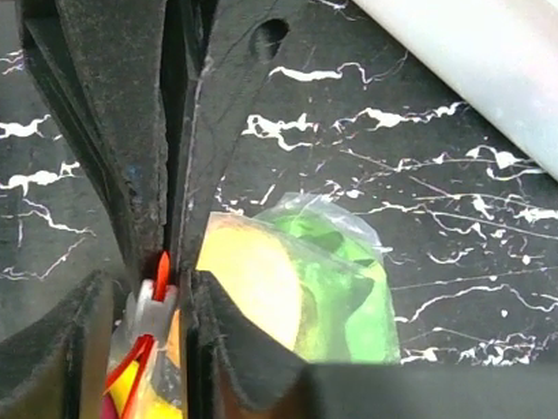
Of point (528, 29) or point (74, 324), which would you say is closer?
point (74, 324)

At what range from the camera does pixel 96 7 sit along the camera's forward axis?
0.09 meters

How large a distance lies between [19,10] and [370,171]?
0.34 metres

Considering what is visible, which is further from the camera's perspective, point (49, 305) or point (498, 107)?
point (498, 107)

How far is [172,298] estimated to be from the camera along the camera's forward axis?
14.1 centimetres

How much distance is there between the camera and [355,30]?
47.0cm

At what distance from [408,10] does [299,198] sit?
0.506 ft

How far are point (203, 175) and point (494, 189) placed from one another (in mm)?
403

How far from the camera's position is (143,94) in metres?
0.11

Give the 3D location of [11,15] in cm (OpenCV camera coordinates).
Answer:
(-17.2, -12.6, 35.9)

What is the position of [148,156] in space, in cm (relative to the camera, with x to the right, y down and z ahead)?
(-2.8, -1.1, 12.1)

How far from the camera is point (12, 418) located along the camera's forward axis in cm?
5.9

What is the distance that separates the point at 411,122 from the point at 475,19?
0.09 meters

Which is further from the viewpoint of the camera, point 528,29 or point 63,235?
point 528,29

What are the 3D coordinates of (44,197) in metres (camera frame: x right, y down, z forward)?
(-0.144, -0.008, 0.345)

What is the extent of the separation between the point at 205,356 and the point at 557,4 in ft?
1.08

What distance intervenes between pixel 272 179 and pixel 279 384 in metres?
0.34

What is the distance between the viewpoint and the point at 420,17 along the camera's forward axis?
437 mm

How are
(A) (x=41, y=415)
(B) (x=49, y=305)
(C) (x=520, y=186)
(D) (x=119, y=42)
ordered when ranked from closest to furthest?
(A) (x=41, y=415), (D) (x=119, y=42), (B) (x=49, y=305), (C) (x=520, y=186)

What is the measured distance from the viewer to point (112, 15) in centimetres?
9.5

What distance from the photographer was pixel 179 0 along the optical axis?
110 mm

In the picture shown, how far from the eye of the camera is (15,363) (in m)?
0.08

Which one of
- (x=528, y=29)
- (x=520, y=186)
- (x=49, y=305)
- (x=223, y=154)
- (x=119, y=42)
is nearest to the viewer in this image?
(x=119, y=42)
